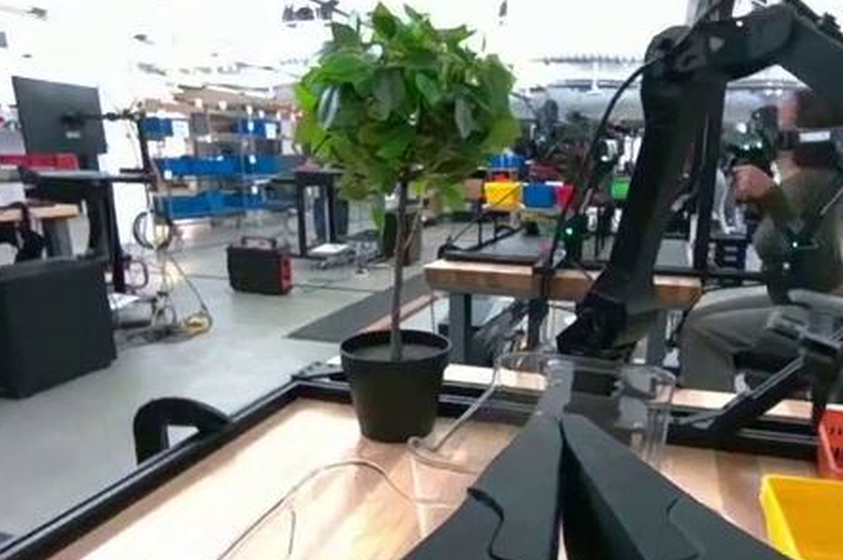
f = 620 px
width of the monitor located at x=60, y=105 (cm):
53.7
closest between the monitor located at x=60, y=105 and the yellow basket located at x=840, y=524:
yellow basket
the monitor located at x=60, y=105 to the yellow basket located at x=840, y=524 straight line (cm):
491.9
